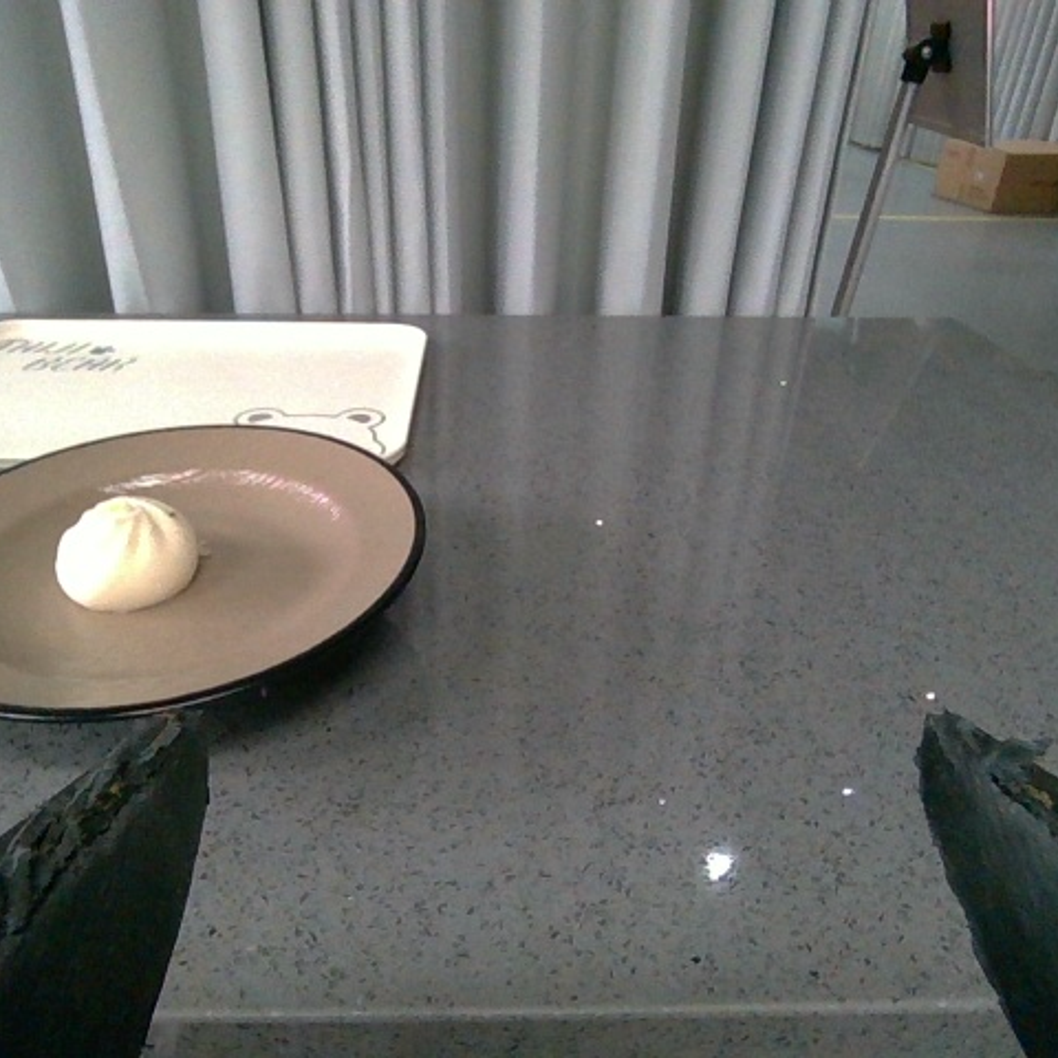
Report the depth value at the tray at 31,395.
about 63.1 centimetres
Is the width of the bun at 131,554 above 8 centimetres? Yes or no?
no
Estimate how far from the lens the bun at 131,554 is.
about 35.8 centimetres
What's the as-the-crow-flies distance from the bun at 131,554 to the tray at 31,395?
about 34.5 centimetres
